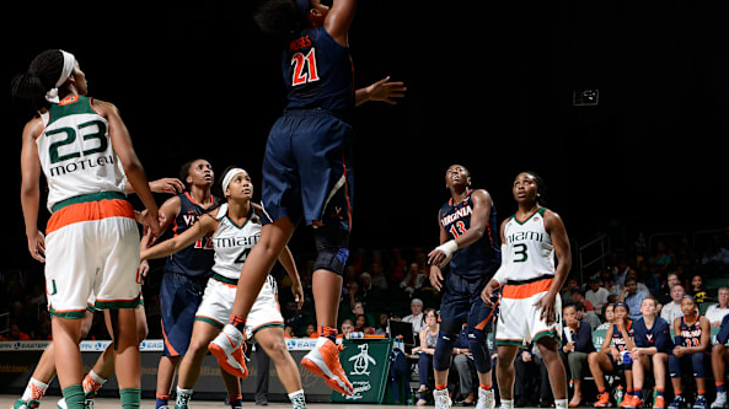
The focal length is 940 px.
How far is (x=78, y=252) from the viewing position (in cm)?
452

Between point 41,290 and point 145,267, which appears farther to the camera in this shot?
point 41,290

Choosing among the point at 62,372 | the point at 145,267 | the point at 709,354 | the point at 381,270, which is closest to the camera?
the point at 62,372

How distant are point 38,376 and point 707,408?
883 centimetres

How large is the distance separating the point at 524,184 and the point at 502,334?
1248mm

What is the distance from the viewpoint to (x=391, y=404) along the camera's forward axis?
13343 mm

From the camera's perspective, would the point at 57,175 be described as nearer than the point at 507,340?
Yes

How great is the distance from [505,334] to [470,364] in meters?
5.88

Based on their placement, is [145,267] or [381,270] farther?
[381,270]

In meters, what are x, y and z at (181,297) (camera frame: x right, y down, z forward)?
(-1.46, 0.75, 7.52)

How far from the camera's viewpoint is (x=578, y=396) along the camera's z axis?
12.6m

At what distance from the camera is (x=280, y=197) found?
4729mm

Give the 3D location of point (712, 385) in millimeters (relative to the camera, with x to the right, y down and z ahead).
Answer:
(4666, 2424, 12709)

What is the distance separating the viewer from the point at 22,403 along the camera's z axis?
5953mm

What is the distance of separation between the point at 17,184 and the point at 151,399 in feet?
28.4

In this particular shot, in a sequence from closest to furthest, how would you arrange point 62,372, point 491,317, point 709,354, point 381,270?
1. point 62,372
2. point 491,317
3. point 709,354
4. point 381,270

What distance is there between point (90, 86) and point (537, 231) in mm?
13123

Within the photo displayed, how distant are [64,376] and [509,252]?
4262 millimetres

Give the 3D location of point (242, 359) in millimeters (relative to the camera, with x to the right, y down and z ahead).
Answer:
(-696, 886, 5381)

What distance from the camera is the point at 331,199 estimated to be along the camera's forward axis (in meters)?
4.65

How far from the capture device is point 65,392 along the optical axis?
4465mm

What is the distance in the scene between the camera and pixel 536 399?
1295 cm

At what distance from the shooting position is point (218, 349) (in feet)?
16.5
